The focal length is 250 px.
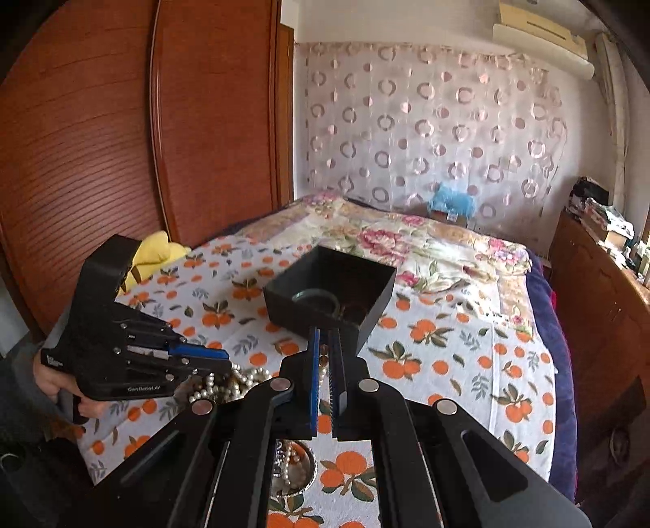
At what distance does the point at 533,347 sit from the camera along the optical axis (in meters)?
0.259

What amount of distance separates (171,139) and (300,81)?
1.702 metres

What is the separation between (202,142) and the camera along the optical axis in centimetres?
87.7

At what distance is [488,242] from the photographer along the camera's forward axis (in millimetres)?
1147

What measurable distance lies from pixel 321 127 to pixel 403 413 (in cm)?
236.3

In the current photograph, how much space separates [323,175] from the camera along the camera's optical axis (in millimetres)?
2236

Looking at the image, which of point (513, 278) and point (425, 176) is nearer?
point (513, 278)

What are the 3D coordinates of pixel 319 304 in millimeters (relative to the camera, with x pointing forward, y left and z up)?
(347, 6, -43)

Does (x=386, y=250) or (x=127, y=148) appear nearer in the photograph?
(x=127, y=148)

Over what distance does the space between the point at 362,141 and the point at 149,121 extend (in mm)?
1692

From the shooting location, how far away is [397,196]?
2.008m

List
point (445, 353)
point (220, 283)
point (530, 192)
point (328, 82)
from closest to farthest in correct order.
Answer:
point (445, 353) → point (220, 283) → point (530, 192) → point (328, 82)

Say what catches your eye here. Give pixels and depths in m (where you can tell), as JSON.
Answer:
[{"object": "floral quilt", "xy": [406, 240], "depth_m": 1.168}, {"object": "wooden wardrobe", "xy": [121, 121]}, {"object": "green bangle", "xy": [315, 296]}]

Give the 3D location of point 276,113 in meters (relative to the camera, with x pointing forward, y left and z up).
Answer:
(1.175, 0.266, 0.892)

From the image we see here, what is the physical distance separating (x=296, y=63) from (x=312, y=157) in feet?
3.297

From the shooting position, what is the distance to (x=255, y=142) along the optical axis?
3.789 ft

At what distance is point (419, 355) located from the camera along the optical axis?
10.85 inches

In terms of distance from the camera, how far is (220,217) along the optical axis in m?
1.125
